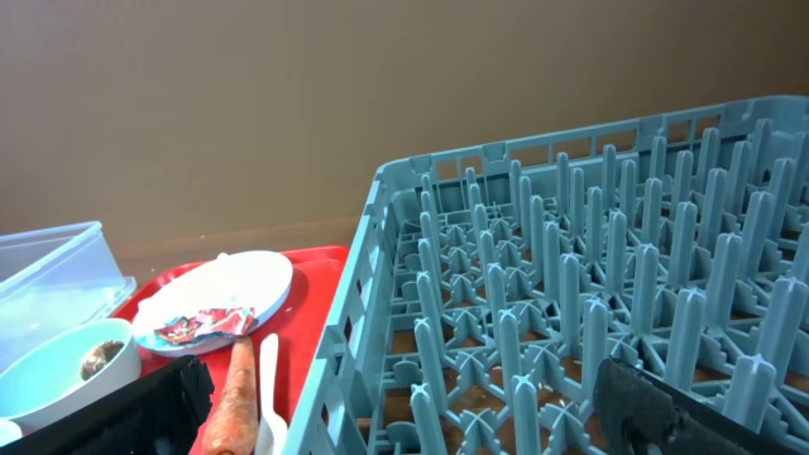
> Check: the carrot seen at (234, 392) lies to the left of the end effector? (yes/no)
Yes
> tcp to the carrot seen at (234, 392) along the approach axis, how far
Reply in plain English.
The forward distance from the fingertips along the approach axis to the carrot seen at (234, 392) is 16.3 centimetres.
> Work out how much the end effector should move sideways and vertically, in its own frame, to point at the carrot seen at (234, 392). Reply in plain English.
To line the gripper up with the carrot seen at (234, 392) in its own frame, it should move 13.1 centimetres left and 17.9 centimetres down.
